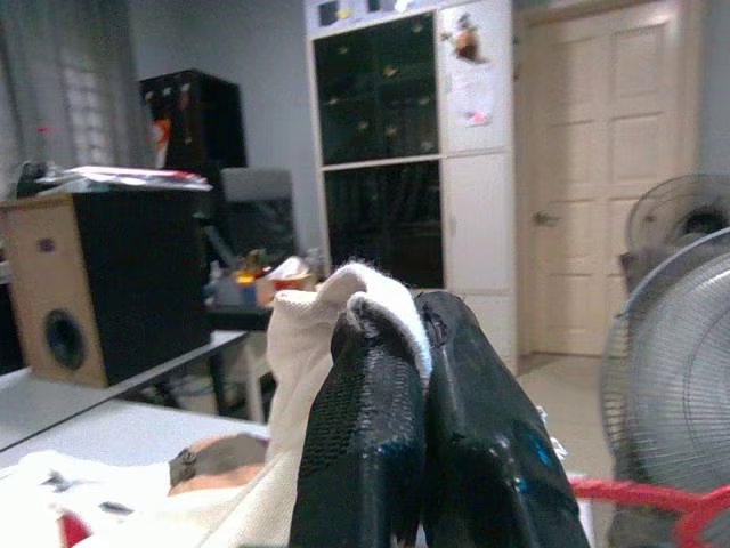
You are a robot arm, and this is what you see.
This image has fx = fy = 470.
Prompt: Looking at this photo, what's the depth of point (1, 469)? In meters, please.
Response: 0.536

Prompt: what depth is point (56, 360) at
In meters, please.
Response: 0.880

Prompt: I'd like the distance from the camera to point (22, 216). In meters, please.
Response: 0.849

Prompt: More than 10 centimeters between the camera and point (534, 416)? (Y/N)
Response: N

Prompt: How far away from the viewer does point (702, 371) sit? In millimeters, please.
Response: 578

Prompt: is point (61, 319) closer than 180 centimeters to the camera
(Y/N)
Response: Y

